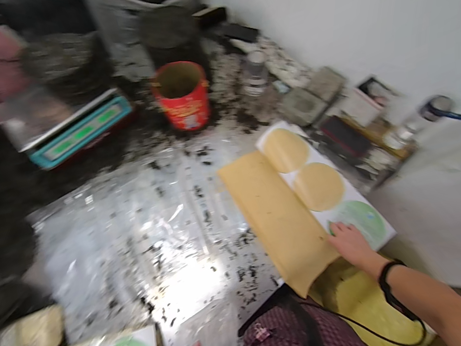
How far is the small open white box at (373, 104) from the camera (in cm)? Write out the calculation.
Opposite edges: (383, 83), (354, 120)
Physical span ≈ 16.2 cm
Span in the image = √((383 - 354)² + (120 - 83)²) = 47 px
Focal length ≈ 210 px
Distance from the camera = focal length · physical span / span in the image = 210 · 16.2 / 47 = 72.4 cm
